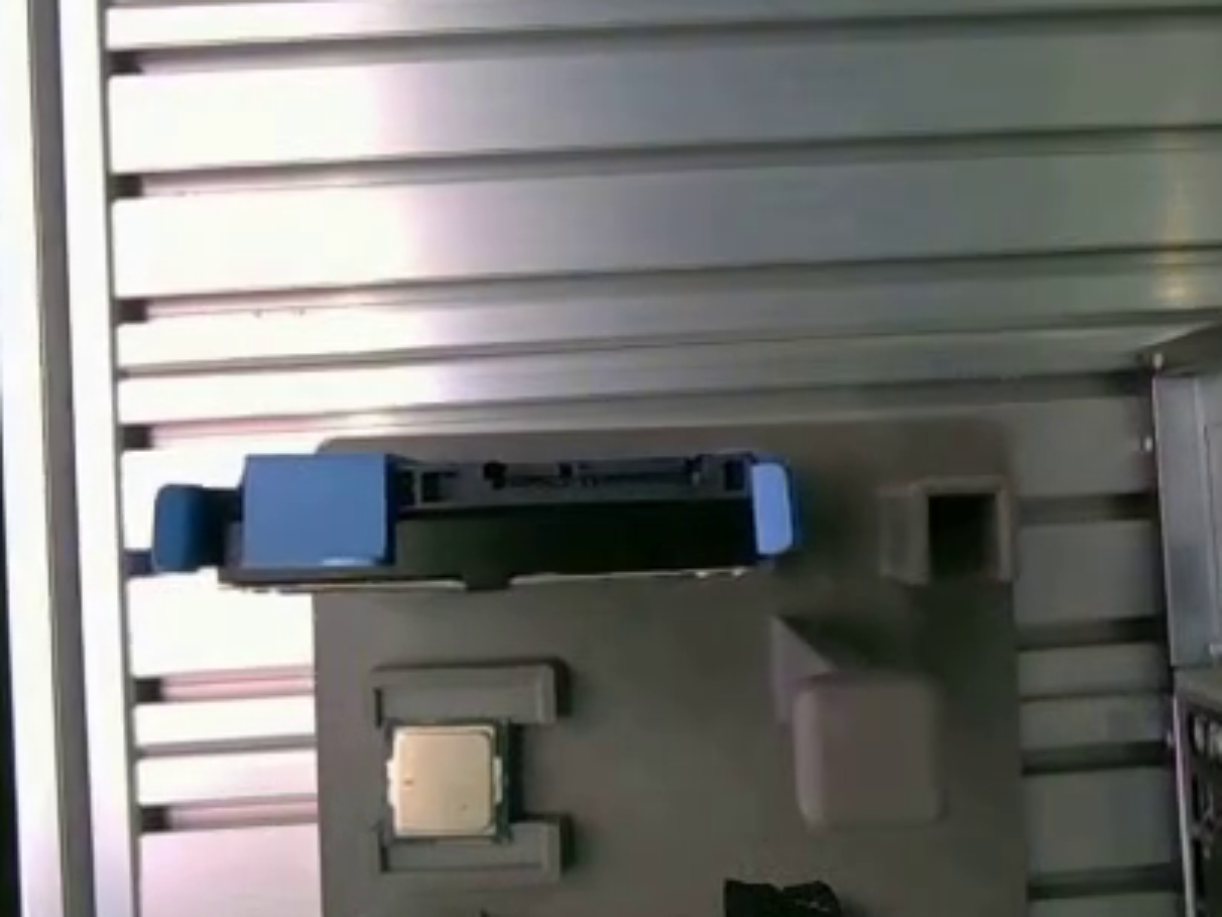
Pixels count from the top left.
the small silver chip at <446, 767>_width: 3.3 centimeters.
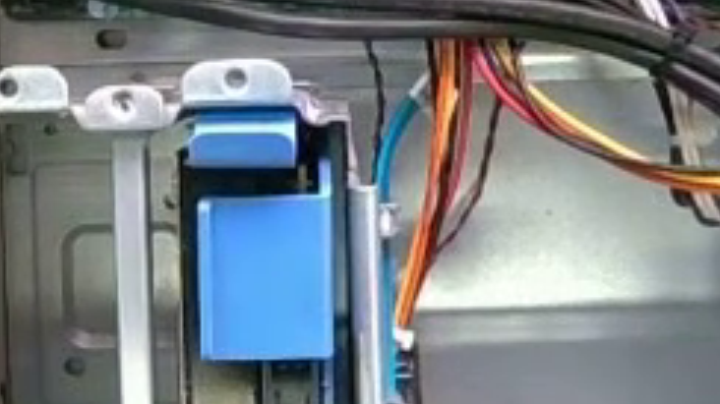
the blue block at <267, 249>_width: 2.1 centimeters.
